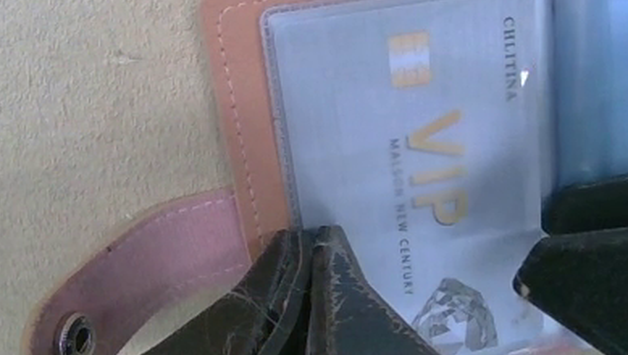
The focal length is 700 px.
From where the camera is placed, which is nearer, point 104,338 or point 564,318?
point 564,318

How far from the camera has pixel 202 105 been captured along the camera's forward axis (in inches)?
5.67

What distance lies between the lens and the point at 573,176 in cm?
15.6

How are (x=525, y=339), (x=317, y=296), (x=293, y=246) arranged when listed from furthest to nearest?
1. (x=525, y=339)
2. (x=293, y=246)
3. (x=317, y=296)

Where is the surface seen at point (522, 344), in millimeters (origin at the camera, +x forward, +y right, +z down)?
(172, 52, 41)

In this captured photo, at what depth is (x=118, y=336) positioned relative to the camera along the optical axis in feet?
0.522

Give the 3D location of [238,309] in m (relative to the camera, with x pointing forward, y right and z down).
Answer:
(0.097, -0.010, 0.018)

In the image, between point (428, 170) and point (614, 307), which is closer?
point (614, 307)

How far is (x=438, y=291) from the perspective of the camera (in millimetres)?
162

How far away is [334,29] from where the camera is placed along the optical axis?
0.142 m

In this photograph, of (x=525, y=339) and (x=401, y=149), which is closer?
(x=401, y=149)

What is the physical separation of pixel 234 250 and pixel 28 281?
44 millimetres

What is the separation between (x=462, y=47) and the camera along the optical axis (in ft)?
0.476

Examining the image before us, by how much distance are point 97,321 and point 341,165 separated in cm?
6.4

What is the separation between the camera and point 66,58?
0.137 metres

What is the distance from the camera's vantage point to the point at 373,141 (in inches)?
5.87

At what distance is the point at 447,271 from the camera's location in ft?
0.528

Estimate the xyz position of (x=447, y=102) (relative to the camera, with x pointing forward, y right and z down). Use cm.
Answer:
(14.8, 2.9, -1.6)

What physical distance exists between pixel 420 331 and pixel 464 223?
0.028m

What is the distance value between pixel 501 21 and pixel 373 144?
0.038 m

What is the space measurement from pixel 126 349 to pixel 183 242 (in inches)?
1.13

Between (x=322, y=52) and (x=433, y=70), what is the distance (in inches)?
0.95

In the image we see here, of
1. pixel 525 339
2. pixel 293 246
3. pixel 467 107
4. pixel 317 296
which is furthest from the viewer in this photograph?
pixel 525 339
